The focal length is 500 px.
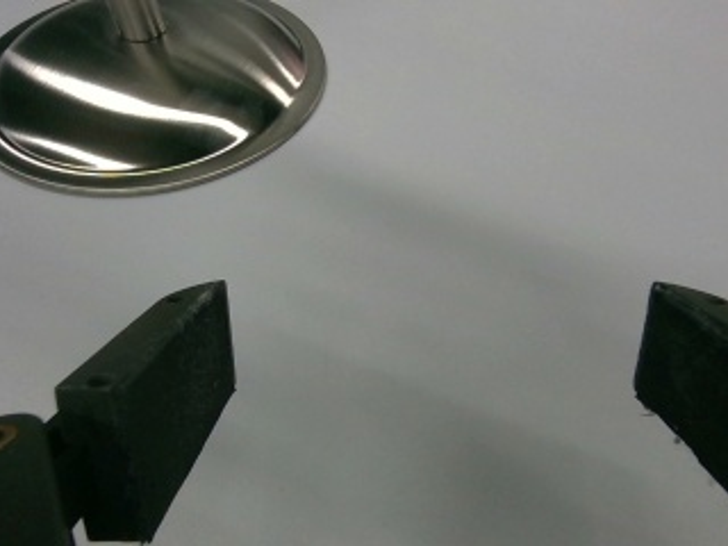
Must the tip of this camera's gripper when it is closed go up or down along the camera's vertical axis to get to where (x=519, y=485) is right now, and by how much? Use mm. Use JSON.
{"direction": "down", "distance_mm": 46}

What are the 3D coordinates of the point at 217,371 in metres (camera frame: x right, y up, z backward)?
(-0.024, -0.016, -0.083)

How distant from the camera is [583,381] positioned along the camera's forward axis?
0.445 ft

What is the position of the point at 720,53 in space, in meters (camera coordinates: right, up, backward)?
(0.172, 0.106, -0.228)

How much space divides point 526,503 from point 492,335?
4.6cm

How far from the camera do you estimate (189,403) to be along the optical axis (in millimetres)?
74

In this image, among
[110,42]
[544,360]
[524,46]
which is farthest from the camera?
[524,46]

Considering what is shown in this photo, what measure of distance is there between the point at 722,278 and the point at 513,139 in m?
0.09

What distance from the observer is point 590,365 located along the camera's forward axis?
13.8 centimetres

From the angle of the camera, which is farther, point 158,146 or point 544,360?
point 158,146

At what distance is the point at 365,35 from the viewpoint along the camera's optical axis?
23.2 centimetres

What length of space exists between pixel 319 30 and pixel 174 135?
9.4 cm

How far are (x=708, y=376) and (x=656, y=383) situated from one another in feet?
0.04

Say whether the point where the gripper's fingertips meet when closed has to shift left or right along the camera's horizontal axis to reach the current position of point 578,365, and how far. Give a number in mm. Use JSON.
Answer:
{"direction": "right", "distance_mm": 47}

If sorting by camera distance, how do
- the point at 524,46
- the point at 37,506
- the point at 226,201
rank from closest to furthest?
the point at 37,506, the point at 226,201, the point at 524,46

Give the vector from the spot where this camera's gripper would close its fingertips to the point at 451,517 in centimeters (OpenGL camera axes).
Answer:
(0.6, -5.2, -0.5)

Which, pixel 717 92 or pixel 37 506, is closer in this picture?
pixel 37 506

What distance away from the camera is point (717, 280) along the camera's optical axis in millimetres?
154

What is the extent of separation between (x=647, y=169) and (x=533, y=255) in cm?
6.7

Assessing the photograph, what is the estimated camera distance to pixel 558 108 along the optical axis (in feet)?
0.67

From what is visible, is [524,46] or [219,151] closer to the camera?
[219,151]

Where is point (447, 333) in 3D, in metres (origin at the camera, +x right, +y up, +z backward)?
(0.025, -0.018, -0.144)

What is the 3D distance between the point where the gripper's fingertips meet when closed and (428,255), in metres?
0.05

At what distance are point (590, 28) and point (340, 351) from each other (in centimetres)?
21.0

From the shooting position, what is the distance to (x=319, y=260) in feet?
0.52

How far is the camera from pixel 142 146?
18.3cm

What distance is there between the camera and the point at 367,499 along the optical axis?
0.12m
